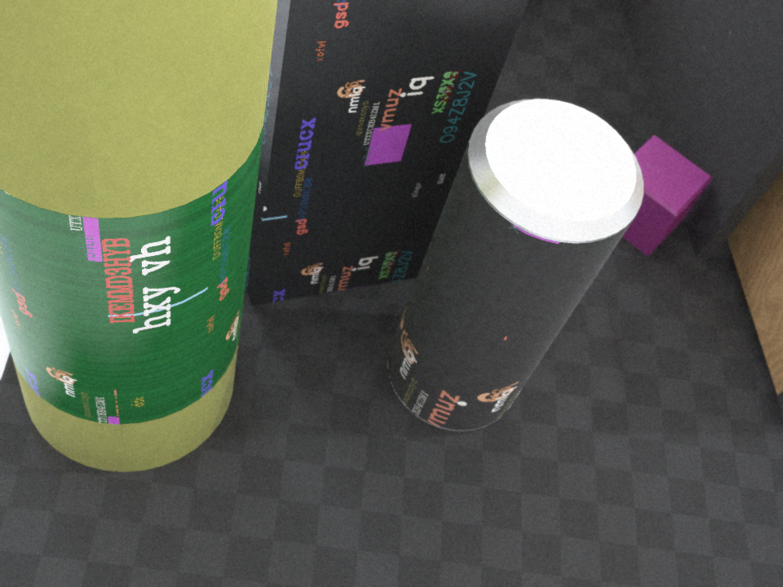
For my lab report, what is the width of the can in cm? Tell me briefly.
Best guess: 5.1 centimeters.

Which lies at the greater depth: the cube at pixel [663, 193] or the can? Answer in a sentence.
The cube is further away.

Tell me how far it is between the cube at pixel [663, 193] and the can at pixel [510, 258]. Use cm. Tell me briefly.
Close to 16.7 centimeters.

